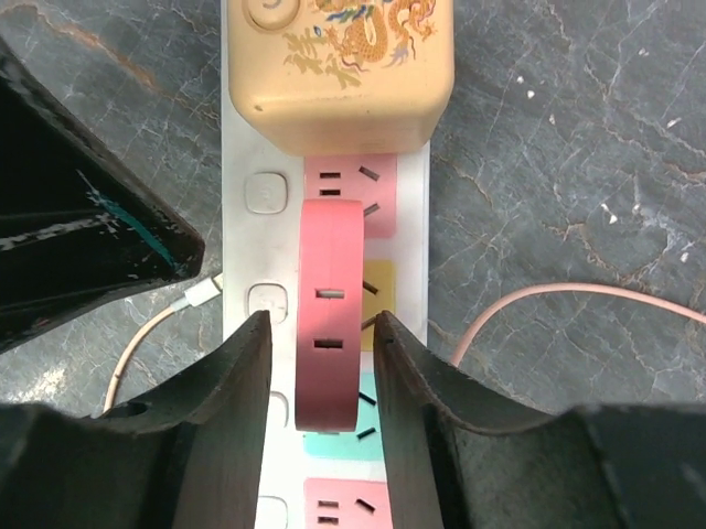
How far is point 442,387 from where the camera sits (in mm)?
88

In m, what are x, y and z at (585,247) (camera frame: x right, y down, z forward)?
(0.095, -0.007, 0.200)

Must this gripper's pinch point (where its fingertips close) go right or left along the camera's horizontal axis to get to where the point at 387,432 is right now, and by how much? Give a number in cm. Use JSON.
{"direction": "right", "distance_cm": 1.8}

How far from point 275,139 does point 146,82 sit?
0.361 feet

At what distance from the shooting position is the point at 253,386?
10.5cm

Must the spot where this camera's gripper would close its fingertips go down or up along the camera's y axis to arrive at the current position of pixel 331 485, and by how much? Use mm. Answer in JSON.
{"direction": "down", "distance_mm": 67}

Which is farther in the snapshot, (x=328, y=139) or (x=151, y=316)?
(x=151, y=316)

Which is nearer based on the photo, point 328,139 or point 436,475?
point 436,475

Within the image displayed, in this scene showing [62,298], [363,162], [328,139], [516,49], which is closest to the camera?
[62,298]

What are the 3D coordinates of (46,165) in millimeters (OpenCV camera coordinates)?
(-60, -19, 90)

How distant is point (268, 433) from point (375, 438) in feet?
0.135

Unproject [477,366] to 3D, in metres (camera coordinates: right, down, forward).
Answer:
(0.052, 0.043, 0.205)

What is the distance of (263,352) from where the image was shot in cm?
11.8

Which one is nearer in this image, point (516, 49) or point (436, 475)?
point (436, 475)

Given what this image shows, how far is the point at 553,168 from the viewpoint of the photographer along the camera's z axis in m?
0.199

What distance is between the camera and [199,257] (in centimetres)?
13.5

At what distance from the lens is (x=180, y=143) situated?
0.210 meters

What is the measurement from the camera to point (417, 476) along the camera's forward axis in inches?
2.96

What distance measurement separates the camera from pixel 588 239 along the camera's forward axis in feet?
0.654

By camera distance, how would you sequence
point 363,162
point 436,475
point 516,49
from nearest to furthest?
point 436,475, point 363,162, point 516,49

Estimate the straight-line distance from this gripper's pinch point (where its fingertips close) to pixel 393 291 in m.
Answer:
0.036

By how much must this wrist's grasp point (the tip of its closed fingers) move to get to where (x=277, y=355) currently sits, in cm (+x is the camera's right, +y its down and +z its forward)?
(-1.9, 1.7, 3.1)

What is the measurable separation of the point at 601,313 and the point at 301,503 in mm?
143

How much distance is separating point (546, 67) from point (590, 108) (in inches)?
0.95

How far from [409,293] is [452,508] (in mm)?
115

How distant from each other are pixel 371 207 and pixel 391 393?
82 millimetres

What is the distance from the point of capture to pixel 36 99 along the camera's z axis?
0.079 metres
